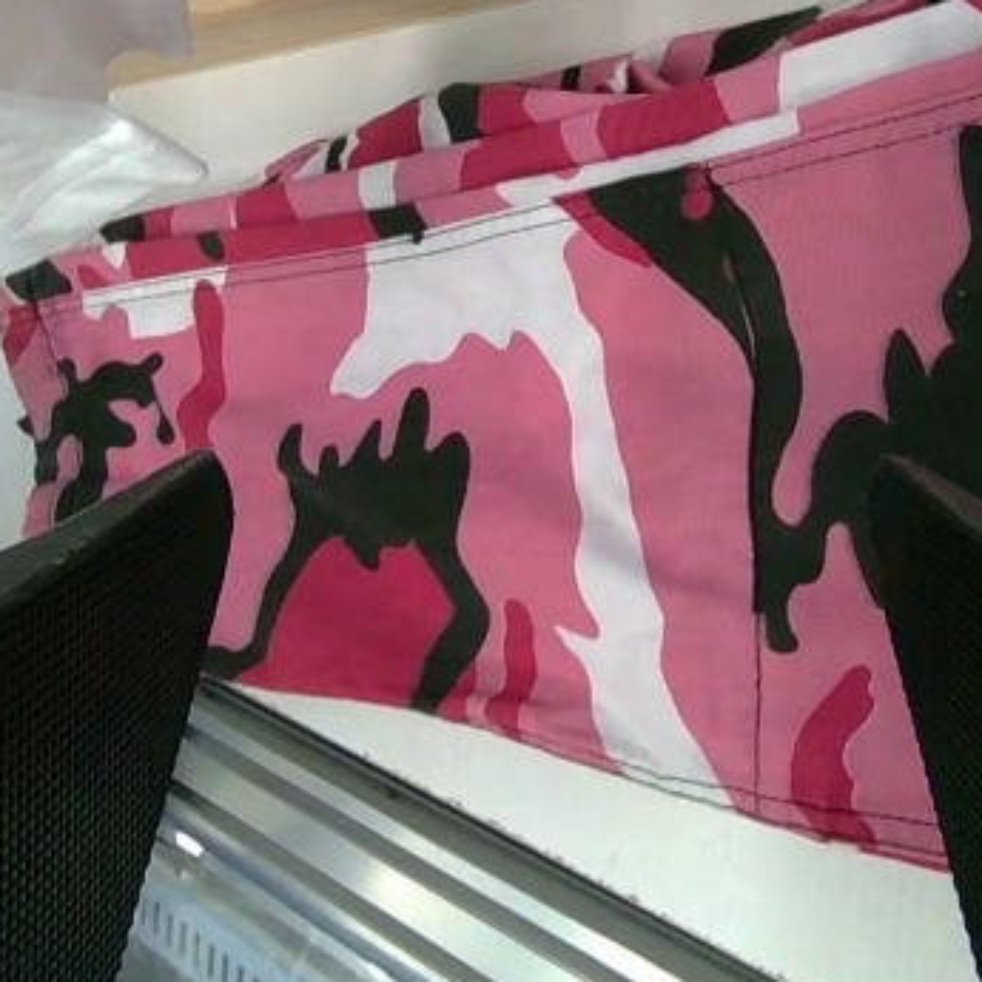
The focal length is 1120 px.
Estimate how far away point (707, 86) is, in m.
0.31
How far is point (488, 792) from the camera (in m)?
0.41
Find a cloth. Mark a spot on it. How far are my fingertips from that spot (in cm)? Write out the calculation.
Where the fingertips would meet: at (544, 467), depth ≈ 14.9 cm
Cloth: at (550, 362), depth ≈ 36.7 cm
Forward = object depth - fingertip depth = 36.7 - 14.9 = 21.8 cm
Right of the fingertips ≈ -0.2 cm
Down from the fingertips ≈ -0.8 cm
Total distance = √(forward² + right² + down²) = √(21.8² + (-0.2)² + (-0.8)²) = 21.8 cm
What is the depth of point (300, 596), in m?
0.42
